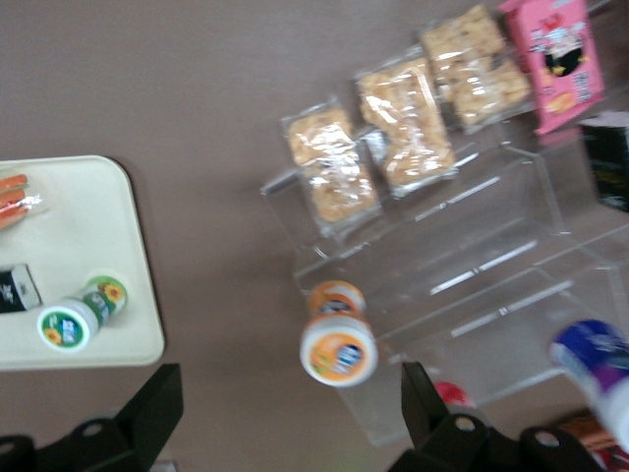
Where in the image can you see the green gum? column 73, row 319
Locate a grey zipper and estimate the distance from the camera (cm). The camera can't see the grey zipper from here.
